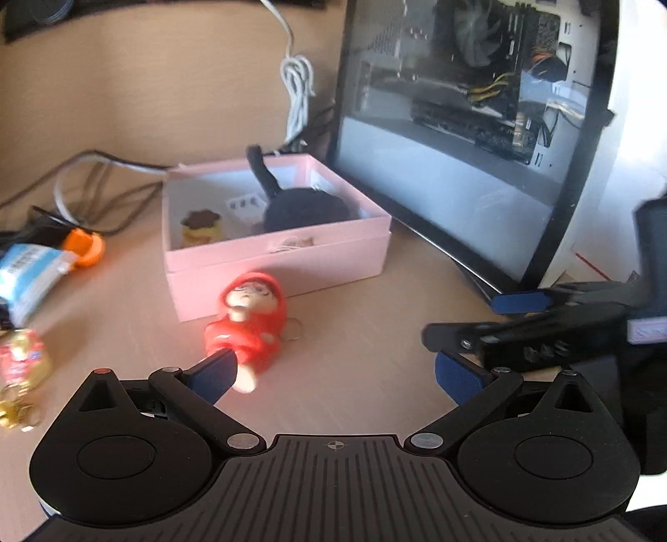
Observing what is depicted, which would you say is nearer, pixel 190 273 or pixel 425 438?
pixel 425 438

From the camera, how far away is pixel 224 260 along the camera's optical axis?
0.741ft

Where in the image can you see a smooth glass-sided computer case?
(459, 125)

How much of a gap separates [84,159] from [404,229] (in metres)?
0.444

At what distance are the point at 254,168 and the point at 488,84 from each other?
0.249 m

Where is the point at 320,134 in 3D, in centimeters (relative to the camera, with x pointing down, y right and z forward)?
(-23.8, -2.3, 48.7)

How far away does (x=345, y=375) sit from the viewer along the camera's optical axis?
21.8 centimetres

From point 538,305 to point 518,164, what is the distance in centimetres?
13.2

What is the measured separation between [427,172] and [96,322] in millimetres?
378

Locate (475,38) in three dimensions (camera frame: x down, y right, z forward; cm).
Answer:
(-24.5, 14.5, 22.6)

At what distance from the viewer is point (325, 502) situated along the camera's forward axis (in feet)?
0.142

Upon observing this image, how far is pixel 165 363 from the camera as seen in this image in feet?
0.657

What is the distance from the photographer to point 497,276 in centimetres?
29.3

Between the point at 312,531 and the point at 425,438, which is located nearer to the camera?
the point at 312,531

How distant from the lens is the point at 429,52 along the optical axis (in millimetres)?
275

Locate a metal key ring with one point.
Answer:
[294, 329]

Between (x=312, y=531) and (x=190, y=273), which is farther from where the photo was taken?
(x=190, y=273)

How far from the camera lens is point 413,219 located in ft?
1.224

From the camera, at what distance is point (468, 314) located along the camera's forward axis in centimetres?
28.5
